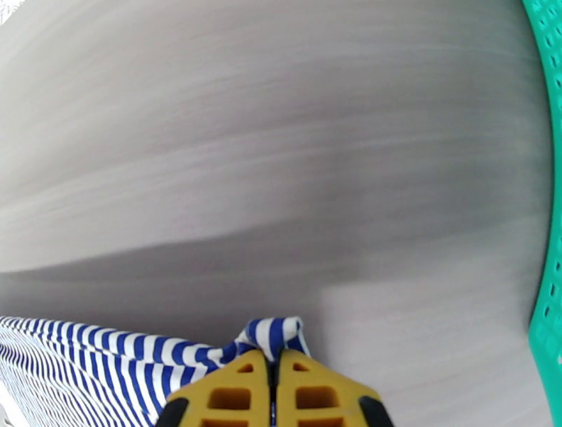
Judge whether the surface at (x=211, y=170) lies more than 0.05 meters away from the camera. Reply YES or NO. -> YES
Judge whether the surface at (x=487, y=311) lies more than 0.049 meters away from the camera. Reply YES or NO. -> YES
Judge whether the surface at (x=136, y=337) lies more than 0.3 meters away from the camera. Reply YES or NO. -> NO
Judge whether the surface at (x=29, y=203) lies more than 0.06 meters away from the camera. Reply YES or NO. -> YES
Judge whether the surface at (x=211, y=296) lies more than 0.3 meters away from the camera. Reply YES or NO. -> NO
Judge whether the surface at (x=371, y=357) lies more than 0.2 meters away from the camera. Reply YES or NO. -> NO
